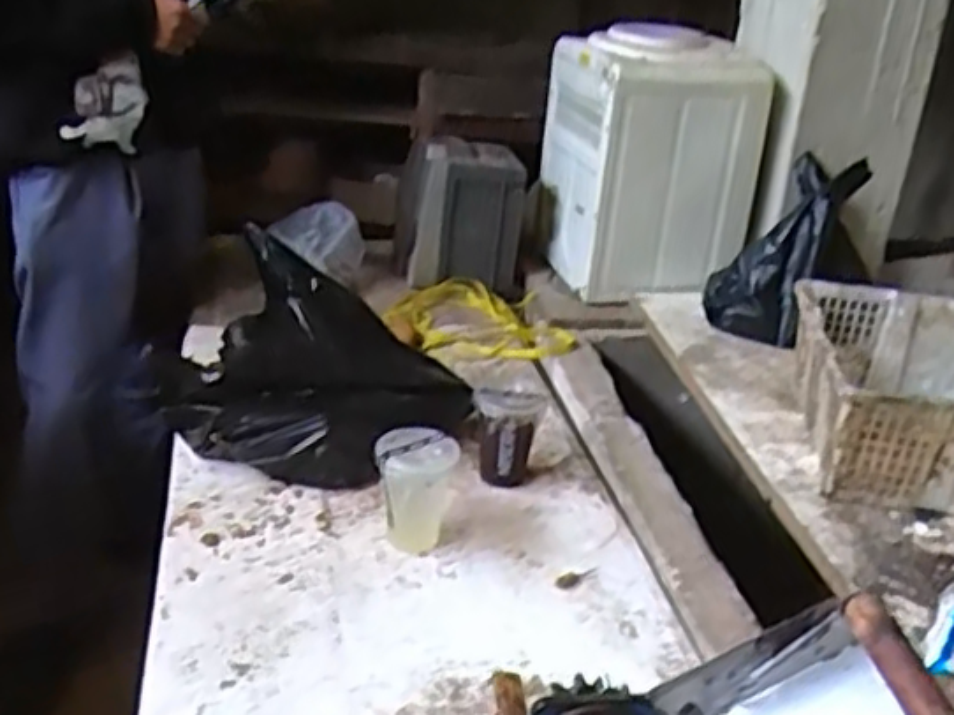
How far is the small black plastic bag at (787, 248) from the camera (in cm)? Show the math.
Opposite edges: (867, 160), (735, 336)
Actual size ≈ 36.2 cm
Apparent size = sqrt((867 - 735)^2 + (336 - 160)^2) = 220 px
Focal length ≈ 990 px
Distance from the camera = focal length * actual size / apparent size = 990 * 36.2 / 220 = 162.9 cm
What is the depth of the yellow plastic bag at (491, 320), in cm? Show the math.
Opposite edges: (399, 339), (570, 331)
Actual size ≈ 29.5 cm
Apparent size = sqrt((570 - 399)^2 + (339 - 331)^2) = 171 px
Distance from the camera = focal length * actual size / apparent size = 990 * 29.5 / 171 = 170.8 cm
